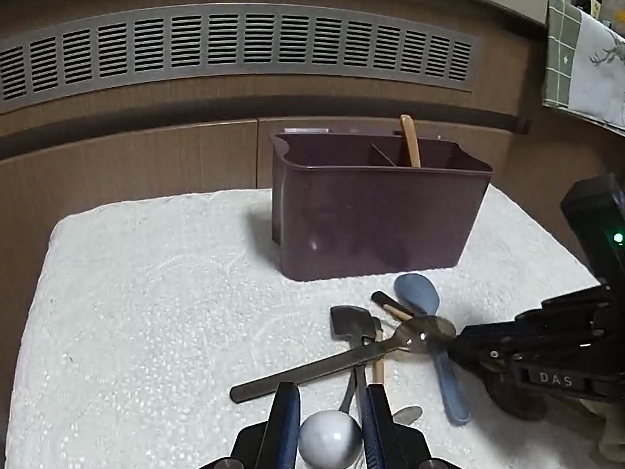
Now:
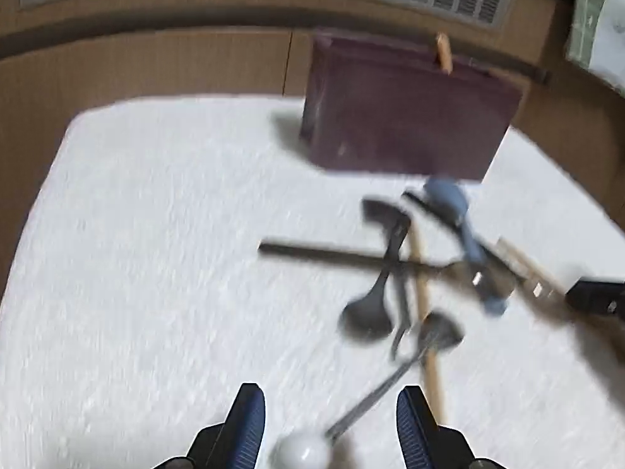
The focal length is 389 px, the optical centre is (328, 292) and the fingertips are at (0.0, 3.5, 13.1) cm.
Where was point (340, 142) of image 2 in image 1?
[307, 250]
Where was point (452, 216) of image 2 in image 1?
[421, 315]
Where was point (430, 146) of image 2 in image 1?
[399, 240]
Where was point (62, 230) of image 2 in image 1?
[53, 362]
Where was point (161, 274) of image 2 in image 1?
[143, 411]
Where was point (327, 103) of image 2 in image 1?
[288, 216]
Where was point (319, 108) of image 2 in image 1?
[282, 220]
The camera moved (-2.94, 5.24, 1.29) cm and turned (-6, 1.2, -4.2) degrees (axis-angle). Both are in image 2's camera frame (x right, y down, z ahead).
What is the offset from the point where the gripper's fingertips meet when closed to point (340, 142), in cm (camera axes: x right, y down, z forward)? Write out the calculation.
Same point in image 1: (307, 250)
Lens distortion: too large to triangulate
Depth ≈ 29.1 cm
Right of the camera ≈ 1.0 cm
Down from the camera ≈ -11.8 cm
Offset = (right, down, depth) - fingertips = (1.0, -11.8, 29.1) - (0.0, 3.5, 13.1) = (1.0, -15.3, 16.0) cm
Would the fingertips close on that exact spot? no
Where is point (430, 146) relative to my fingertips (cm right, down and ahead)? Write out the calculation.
Same point in image 1: (399, 240)
Lens distortion: too large to triangulate
Depth ≈ 30.9 cm
Right of the camera ≈ 8.8 cm
Down from the camera ≈ -12.6 cm
Offset = (right, down, depth) - fingertips = (8.8, -12.6, 30.9) - (0.0, 3.5, 13.1) = (8.8, -16.1, 17.8) cm
Would the fingertips close on that exact spot? no
